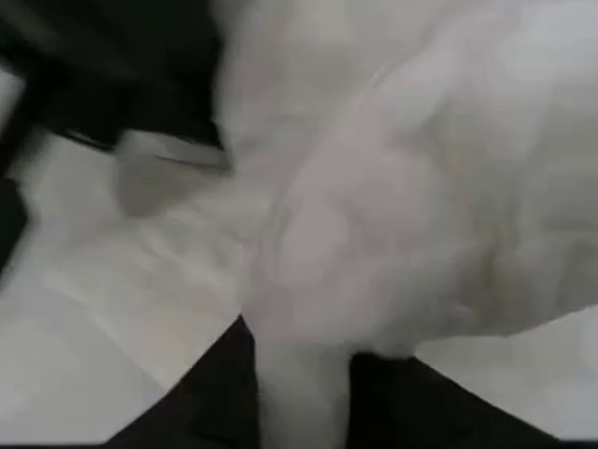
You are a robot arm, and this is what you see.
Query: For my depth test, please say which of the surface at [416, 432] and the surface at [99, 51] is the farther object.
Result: surface at [99, 51]
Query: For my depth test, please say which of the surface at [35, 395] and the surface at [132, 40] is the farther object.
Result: surface at [35, 395]
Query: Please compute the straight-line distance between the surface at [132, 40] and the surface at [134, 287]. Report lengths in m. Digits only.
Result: 0.129
